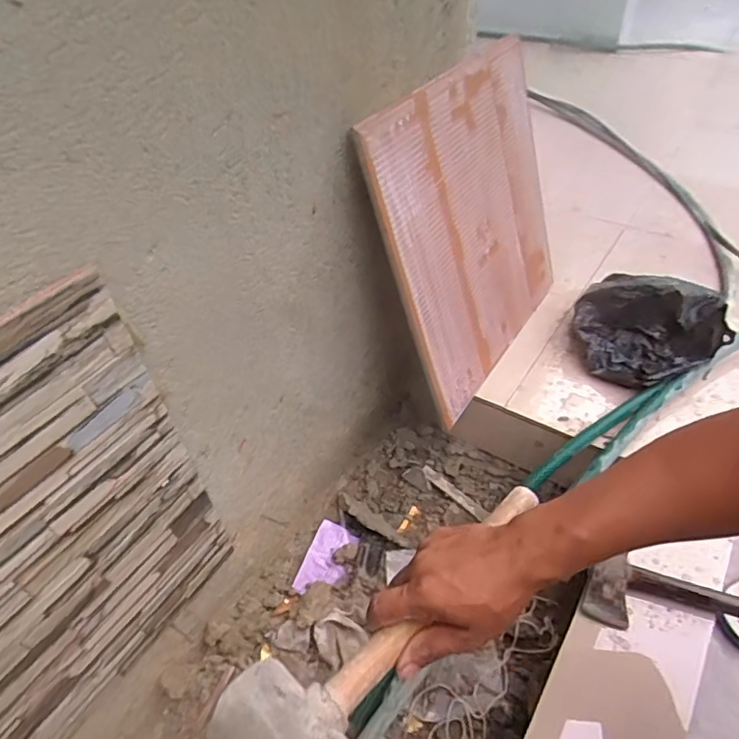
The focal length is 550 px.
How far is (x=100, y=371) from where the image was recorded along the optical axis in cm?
40.3

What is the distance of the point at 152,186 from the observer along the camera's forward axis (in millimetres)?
407

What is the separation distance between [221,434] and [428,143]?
403mm

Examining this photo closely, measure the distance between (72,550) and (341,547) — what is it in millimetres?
399

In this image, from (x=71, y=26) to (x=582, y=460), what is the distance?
28.59 inches

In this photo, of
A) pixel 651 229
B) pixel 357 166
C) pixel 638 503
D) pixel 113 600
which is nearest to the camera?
pixel 638 503

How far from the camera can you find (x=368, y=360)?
30.55 inches

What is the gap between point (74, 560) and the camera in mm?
449

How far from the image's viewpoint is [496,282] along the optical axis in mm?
813

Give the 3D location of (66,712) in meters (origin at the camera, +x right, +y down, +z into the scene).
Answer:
(-0.275, 0.311, 0.501)

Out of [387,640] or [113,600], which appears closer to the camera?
[387,640]

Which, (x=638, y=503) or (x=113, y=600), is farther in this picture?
(x=113, y=600)

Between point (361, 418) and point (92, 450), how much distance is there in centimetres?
44.2

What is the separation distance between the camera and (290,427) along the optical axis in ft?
2.206

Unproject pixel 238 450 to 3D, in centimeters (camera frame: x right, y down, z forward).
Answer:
(-14.3, 8.8, 60.2)

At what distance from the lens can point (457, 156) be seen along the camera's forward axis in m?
0.684

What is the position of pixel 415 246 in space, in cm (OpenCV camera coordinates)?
(5.2, -14.1, 63.1)

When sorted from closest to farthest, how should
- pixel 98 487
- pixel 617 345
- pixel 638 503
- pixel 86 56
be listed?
pixel 86 56, pixel 638 503, pixel 98 487, pixel 617 345

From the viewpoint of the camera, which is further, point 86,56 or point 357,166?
point 357,166

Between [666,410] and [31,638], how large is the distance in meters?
0.746

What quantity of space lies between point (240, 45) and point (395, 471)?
0.632m

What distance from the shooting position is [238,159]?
45.3 cm

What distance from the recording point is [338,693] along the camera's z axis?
0.386 metres
